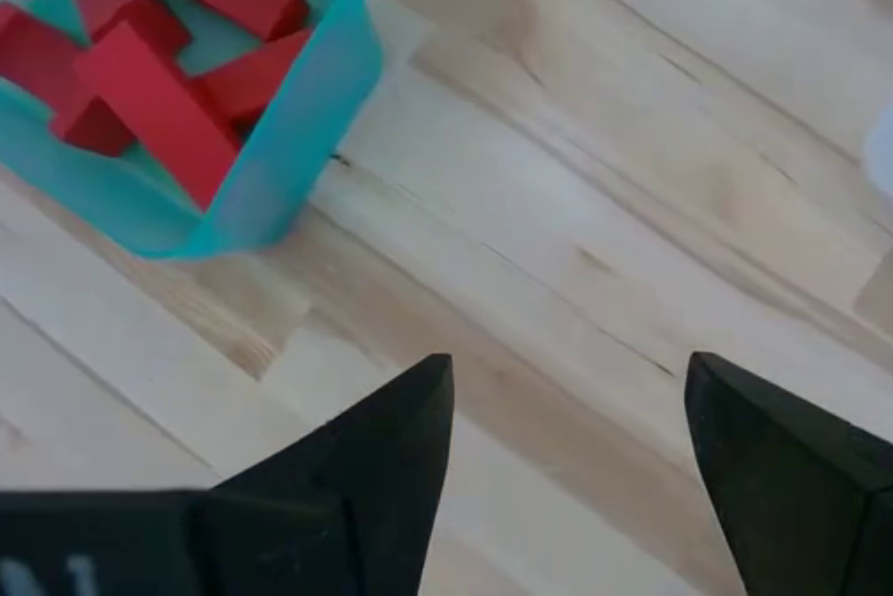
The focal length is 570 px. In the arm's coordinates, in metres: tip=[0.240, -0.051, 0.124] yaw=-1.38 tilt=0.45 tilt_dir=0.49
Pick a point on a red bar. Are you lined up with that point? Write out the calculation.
Red bar: pixel (128, 71)
Spot straight below the gripper: (590, 345)
Error right in the image ~ -0.182 m
Error up in the image ~ 0.108 m
Image right, in the arm's axes = (cos(yaw), sin(yaw)) = (cos(-1.38), sin(-1.38)) = (0.190, -0.982)
Image up, in the arm's axes = (-sin(yaw), cos(yaw)) = (0.982, 0.190)
Move = error right * image right + error up * image up = -0.182 * (0.190, -0.982) + 0.108 * (0.982, 0.190) = (0.071, 0.199) m
Target = tip + move = (0.240, -0.051) + (0.071, 0.199) = (0.311, 0.148) m
Distance to move = sqrt(0.071**2 + 0.199**2) = 0.211 m
Lined up (within 0.02 m)? 0.211 >= 0.02, so no
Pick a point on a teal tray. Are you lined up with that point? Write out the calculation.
Teal tray: pixel (119, 191)
Spot straight below the gripper: (590, 345)
Error right in the image ~ -0.201 m
Error up in the image ~ 0.064 m
Image right, in the arm's axes = (cos(yaw), sin(yaw)) = (cos(-1.38), sin(-1.38)) = (0.190, -0.982)
Image up, in the arm's axes = (-sin(yaw), cos(yaw)) = (0.982, 0.190)
Move = error right * image right + error up * image up = -0.201 * (0.190, -0.982) + 0.064 * (0.982, 0.190) = (0.025, 0.210) m
Target = tip + move = (0.240, -0.051) + (0.025, 0.210) = (0.265, 0.159) m
Distance to move = sqrt(0.025**2 + 0.210**2) = 0.211 m
Lined up (within 0.02 m)? 0.211 >= 0.02, so no
